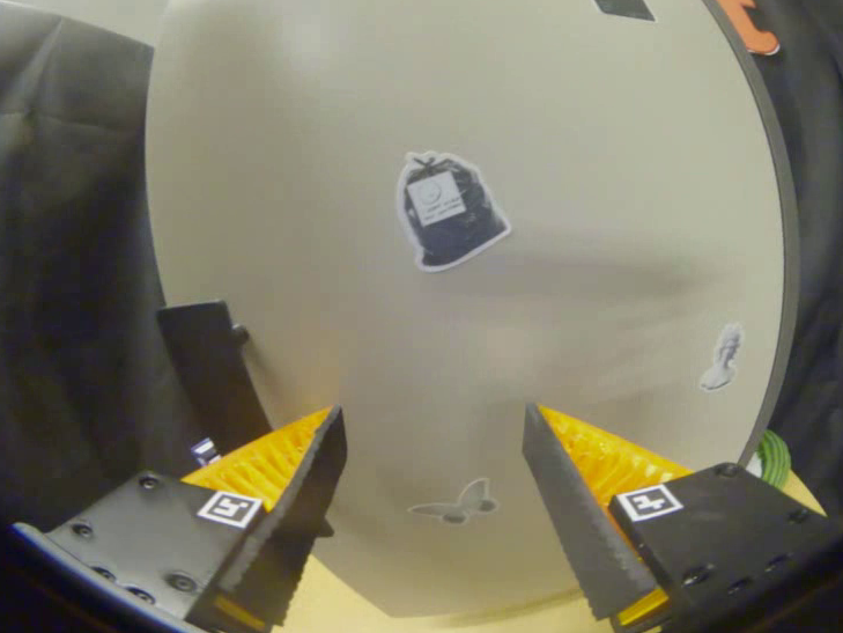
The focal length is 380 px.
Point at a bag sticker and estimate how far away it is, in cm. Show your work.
Pixel: (455, 221)
Endpoints: (402, 224), (485, 182)
Size in pixels = √((485 − 402)² + (224 − 182)²) = 93 px
Physical size ≈ 3.7 cm
Depth = focal length × physical size / size in pixels = 380 × 3.7 / 93 = 15.1 cm
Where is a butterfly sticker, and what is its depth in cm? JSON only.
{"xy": [474, 502], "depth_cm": 15.1}
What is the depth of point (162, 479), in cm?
6.3
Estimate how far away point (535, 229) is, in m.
0.147
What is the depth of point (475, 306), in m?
0.147
